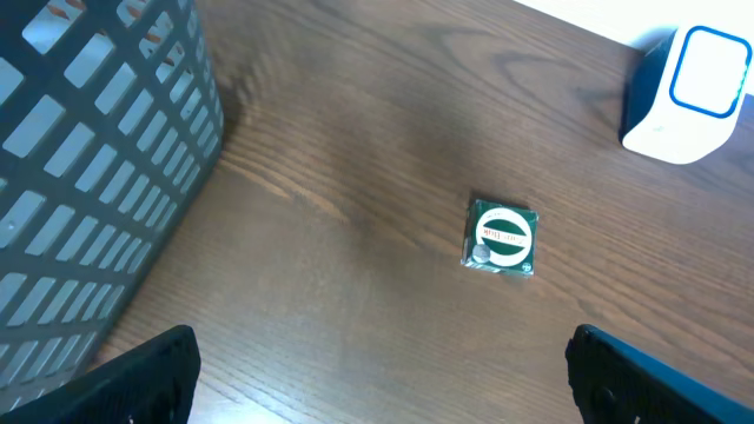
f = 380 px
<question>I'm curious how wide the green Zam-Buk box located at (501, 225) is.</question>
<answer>around 6.5 centimeters</answer>
